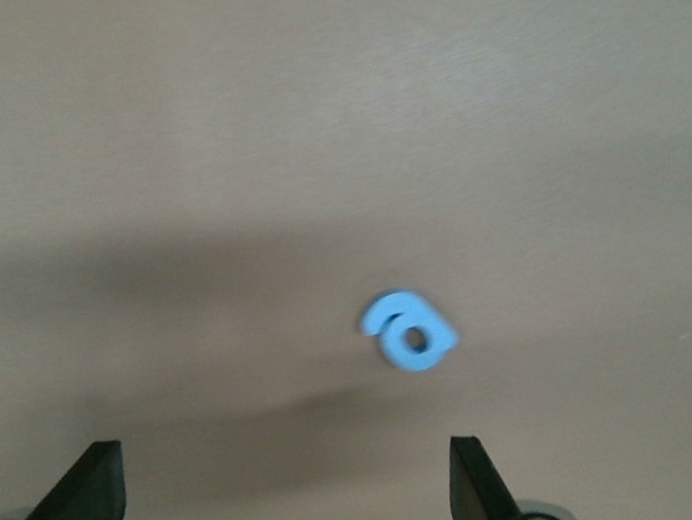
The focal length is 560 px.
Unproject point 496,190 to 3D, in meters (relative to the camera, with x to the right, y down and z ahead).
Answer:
(0.057, -0.026, 0.212)

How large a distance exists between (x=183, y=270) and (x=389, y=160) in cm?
8.8

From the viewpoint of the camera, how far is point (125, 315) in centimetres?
20.9

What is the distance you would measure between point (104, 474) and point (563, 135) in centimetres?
18.9

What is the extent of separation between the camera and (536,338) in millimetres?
222

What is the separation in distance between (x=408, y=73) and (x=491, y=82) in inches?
1.23

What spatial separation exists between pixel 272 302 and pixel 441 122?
3.66 inches

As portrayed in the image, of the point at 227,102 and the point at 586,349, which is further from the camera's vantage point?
the point at 586,349

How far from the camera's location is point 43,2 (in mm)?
191

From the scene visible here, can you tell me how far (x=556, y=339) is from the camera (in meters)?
0.223

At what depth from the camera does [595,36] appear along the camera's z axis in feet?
0.678

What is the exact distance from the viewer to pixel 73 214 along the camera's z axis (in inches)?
7.96

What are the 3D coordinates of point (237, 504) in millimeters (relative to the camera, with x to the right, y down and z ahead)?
(-44, 99, 223)

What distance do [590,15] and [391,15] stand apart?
0.074 m

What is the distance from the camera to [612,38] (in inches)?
8.16

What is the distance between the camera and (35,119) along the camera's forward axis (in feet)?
0.644

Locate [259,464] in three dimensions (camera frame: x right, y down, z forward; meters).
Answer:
(-0.035, 0.082, 0.222)

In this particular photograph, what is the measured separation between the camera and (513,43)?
20.5cm

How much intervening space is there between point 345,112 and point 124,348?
0.123 metres
